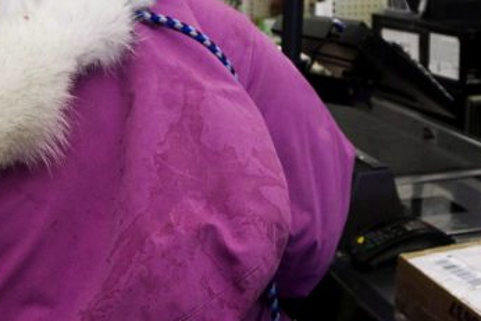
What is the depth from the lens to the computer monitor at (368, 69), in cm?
163.0
